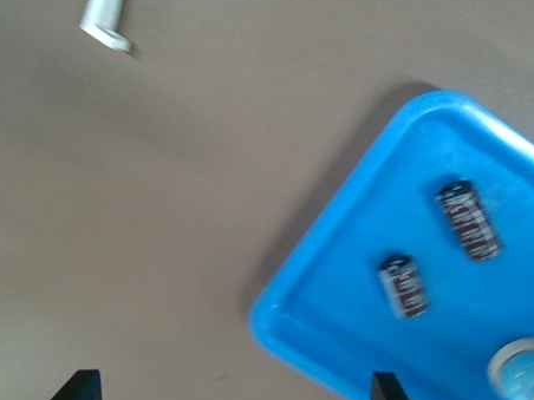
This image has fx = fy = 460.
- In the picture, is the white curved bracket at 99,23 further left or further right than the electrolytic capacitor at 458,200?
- Left.
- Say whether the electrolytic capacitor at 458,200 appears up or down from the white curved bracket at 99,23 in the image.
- Down.
